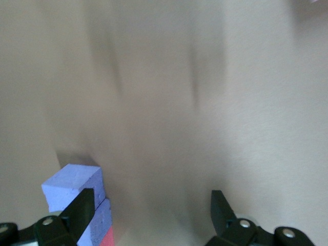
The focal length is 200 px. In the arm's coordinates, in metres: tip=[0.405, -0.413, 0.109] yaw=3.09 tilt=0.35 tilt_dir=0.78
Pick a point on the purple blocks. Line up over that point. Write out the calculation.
Purple blocks: pixel (74, 185)
Where the gripper would land: (178, 142)
Offset right in the picture ~ -0.140 m
Offset up in the picture ~ -0.059 m
Picture right, in the arm's axes = (cos(yaw), sin(yaw)) = (cos(3.09), sin(3.09)) = (-0.999, 0.052)
Picture up, in the arm's axes = (-sin(yaw), cos(yaw)) = (-0.052, -0.999)
Move = offset right * picture right + offset up * picture up = -0.140 * (-0.999, 0.052) + (-0.059) * (-0.052, -0.999) = (0.143, 0.052) m
Goal = tip + move = (0.405, -0.413) + (0.143, 0.052) = (0.548, -0.361) m
Distance to move = sqrt(0.143**2 + 0.052**2) = 0.152 m
Lined up to begin with (within 0.02 m)? 0.152 >= 0.02, so no
